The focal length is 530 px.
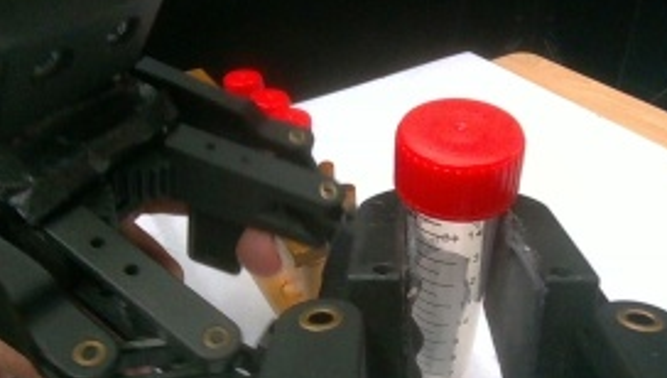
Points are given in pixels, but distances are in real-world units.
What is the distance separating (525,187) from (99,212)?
0.345m

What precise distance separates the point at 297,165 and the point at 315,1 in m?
1.114

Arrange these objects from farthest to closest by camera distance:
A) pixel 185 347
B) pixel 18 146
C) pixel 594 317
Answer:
1. pixel 18 146
2. pixel 185 347
3. pixel 594 317

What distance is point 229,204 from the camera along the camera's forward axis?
163 millimetres

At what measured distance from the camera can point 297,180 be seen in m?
0.156

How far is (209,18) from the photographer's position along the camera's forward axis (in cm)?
110.4

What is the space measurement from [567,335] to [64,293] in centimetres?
9.8

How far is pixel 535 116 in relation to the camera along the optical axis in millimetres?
502

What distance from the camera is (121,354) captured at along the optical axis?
0.355ft

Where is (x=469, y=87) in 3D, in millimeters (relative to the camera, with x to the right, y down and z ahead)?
(147, -110, 566)

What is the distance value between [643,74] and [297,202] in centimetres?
158.8

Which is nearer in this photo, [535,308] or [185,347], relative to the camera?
[535,308]

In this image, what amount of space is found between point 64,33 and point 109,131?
0.089ft

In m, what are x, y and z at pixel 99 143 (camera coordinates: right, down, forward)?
(-0.059, -0.011, 0.143)

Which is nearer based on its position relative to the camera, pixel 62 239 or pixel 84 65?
pixel 62 239

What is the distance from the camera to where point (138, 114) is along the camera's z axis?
15.3cm

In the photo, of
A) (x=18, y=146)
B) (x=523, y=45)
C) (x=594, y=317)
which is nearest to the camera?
(x=594, y=317)

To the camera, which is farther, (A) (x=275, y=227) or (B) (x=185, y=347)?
(A) (x=275, y=227)

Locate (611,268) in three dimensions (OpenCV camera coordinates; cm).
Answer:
(18.5, 5.3, 33.3)

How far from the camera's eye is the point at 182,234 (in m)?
0.405

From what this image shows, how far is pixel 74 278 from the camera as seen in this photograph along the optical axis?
119mm

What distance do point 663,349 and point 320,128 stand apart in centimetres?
47.1

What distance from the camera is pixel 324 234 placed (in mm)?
163
